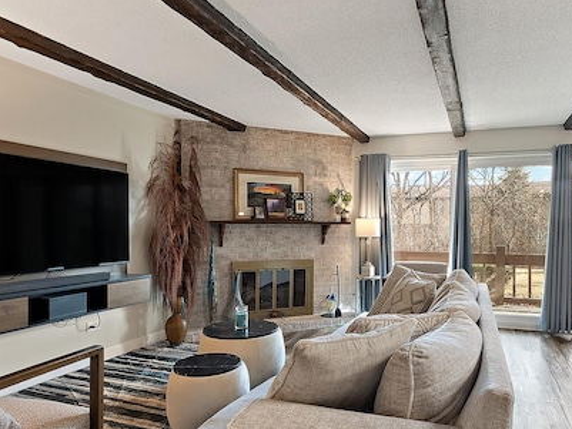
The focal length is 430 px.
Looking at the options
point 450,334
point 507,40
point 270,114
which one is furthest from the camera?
point 270,114

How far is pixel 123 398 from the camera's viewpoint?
317 centimetres

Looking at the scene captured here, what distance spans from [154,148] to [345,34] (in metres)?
2.74

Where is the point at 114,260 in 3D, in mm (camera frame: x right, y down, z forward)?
(-1531, 418, 4177)

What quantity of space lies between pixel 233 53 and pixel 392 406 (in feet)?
8.43

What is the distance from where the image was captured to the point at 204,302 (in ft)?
16.5

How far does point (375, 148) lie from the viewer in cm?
566

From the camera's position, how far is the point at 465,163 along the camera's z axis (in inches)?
199

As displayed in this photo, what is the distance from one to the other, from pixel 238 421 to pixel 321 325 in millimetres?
3875

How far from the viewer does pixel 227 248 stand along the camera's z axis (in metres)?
5.18

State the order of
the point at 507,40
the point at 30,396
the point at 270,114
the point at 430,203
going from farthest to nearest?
1. the point at 430,203
2. the point at 270,114
3. the point at 30,396
4. the point at 507,40

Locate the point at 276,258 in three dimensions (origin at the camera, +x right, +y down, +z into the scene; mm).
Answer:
(-99, 542, 5345)

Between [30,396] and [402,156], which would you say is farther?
[402,156]

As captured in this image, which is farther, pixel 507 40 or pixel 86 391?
pixel 86 391

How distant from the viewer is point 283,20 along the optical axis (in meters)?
2.57

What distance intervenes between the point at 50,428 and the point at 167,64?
2.47m

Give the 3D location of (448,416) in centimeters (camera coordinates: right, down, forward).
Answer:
(53, 66, 134)

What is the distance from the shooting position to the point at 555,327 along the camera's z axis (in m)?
4.55

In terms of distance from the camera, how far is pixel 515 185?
5.05 meters

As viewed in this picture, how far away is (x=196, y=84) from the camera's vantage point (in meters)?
3.79

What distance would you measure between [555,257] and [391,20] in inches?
142

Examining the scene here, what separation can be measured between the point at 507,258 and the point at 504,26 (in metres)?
3.48
